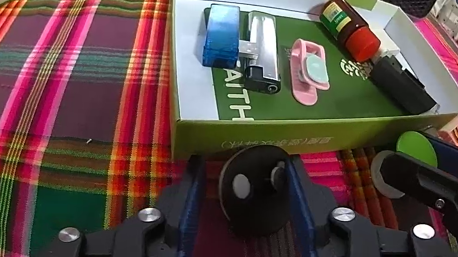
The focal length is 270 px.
To place the red-capped bottle located at [350, 28] at the green box located at [288, 137], would a person move it down or up in the picture? Down
The blue case located at [221, 35] remains still. In the picture, must the pink clip located at [303, 74] travel down or up to get to it? Up
Along the horizontal axis of the image, is the red-capped bottle located at [350, 28] left or right of the blue case located at [221, 35]? Right
Which way along the image's horizontal axis does the blue case located at [221, 35] need to go to meet the pink clip located at [303, 74]? Reply with left or right. Right
Thinking about the red-capped bottle located at [350, 28], would the green box located at [288, 137] need to go farther away from the camera or closer to the camera to end up in the same spot? Farther
If the gripper fingers can only open to 0.01m, is the blue case located at [221, 35] too wide to fit between them? Yes
